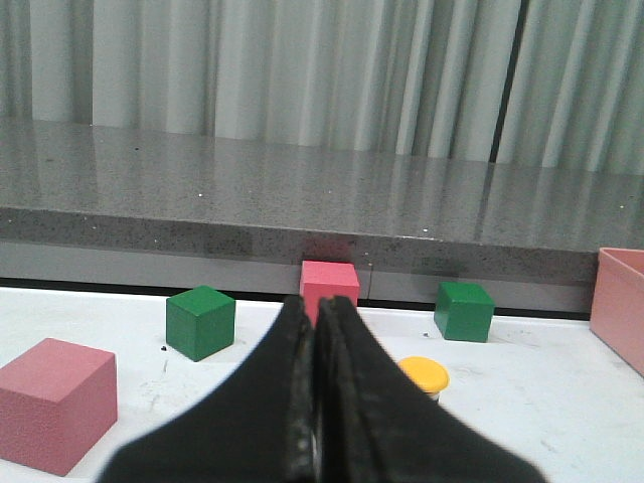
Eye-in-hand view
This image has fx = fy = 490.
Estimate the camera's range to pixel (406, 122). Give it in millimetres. ~1182 mm
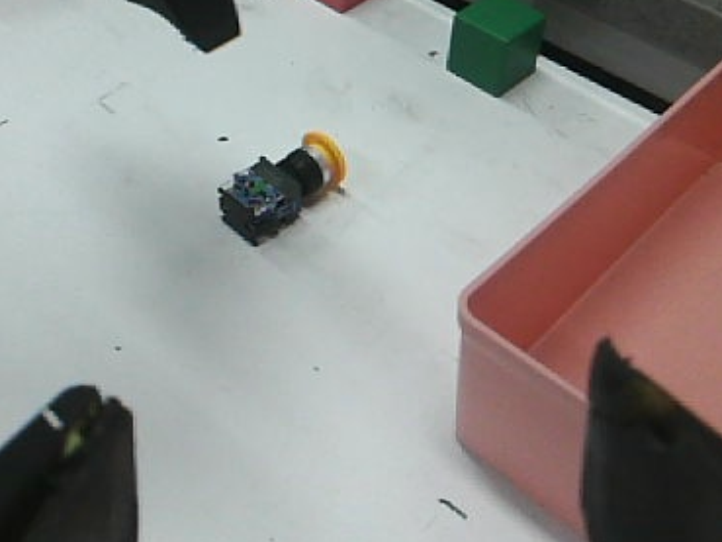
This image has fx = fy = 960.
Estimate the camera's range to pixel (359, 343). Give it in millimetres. ~537 mm
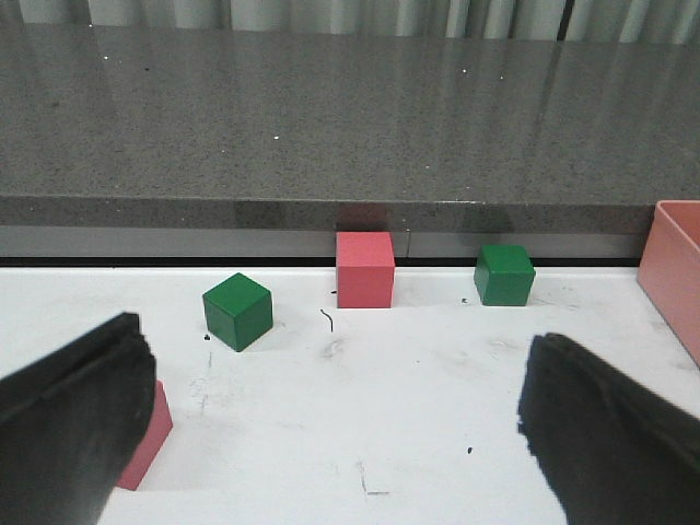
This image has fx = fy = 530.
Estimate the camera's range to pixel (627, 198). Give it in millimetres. ~604 mm
